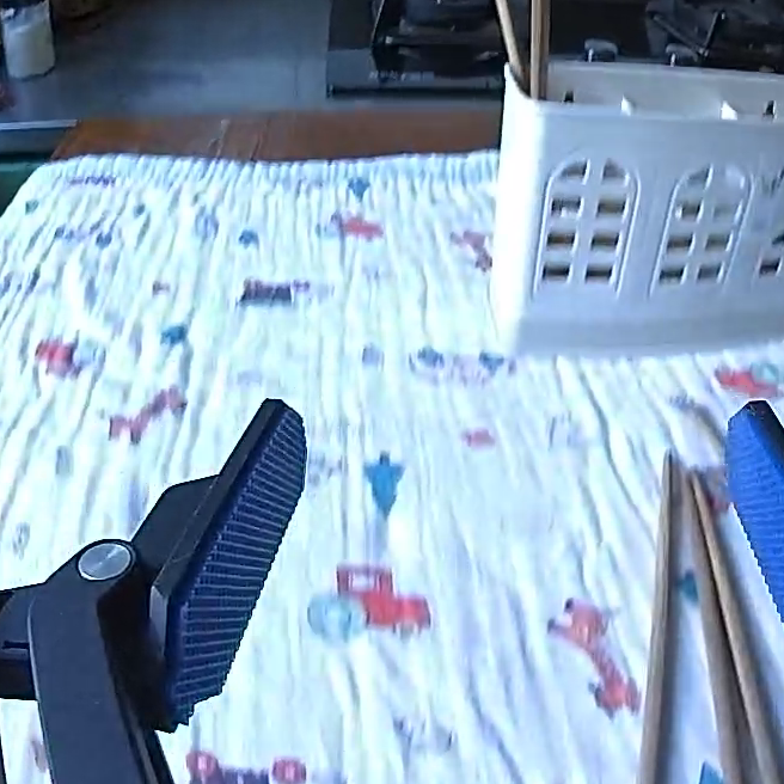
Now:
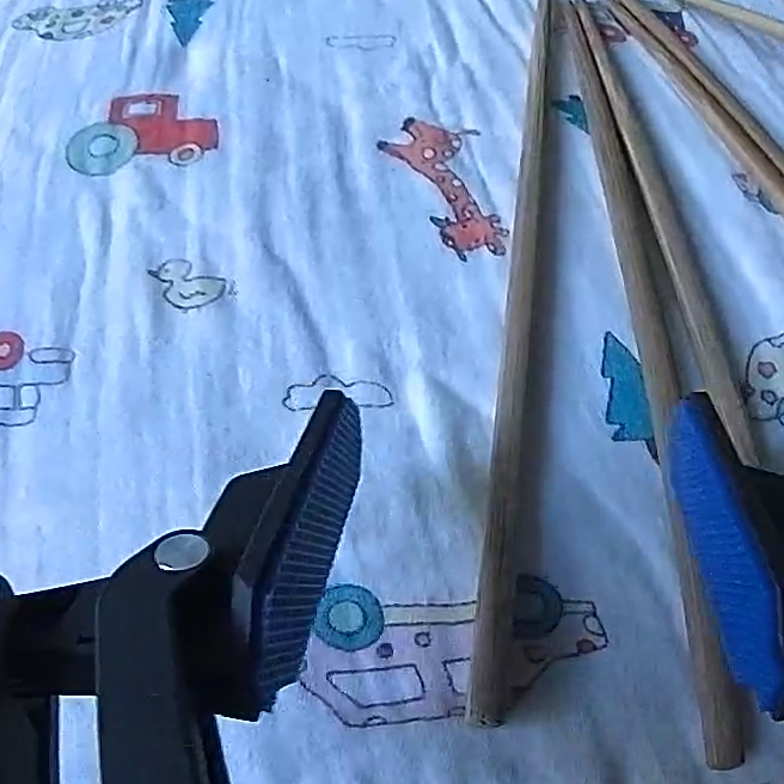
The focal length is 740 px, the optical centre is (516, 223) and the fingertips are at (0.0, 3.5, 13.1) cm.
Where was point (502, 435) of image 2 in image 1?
out of view
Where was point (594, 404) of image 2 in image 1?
out of view
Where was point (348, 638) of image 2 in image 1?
out of view
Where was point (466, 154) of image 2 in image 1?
[612, 632]
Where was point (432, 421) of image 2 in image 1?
out of view
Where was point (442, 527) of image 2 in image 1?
out of view
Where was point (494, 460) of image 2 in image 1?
out of view
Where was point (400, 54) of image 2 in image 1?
[559, 538]
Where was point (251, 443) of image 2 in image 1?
out of view
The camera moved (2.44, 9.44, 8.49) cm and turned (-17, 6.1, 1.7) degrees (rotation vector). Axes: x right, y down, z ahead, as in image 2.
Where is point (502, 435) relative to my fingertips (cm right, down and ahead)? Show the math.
Same point in image 1: out of view, so can't triangulate
Estimated depth: about 14.4 cm
Right of the camera = (x - centre x) * depth / focal length = (502 - 516) * 14.4 / 740 = -0.3 cm
Down from the camera = (y - centre y) * depth / focal length = (435 - 223) * 14.4 / 740 = 4.1 cm
Offset = (right, down, depth) - fingertips = (-0.3, 4.1, 14.4) - (0.0, 3.5, 13.1) = (-0.3, 0.6, 1.3) cm
Would the fingertips close on that exact spot? maybe
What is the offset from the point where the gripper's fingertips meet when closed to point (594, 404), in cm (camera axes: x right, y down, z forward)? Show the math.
Same point in image 1: out of view, so can't triangulate
Estimated depth: about 15.4 cm
Right of the camera: about 1.7 cm
Down from the camera: about 3.9 cm
Offset = (right, down, depth) - fingertips = (1.7, 3.9, 15.4) - (0.0, 3.5, 13.1) = (1.7, 0.4, 2.3) cm
Would the fingertips close on that exact spot? no
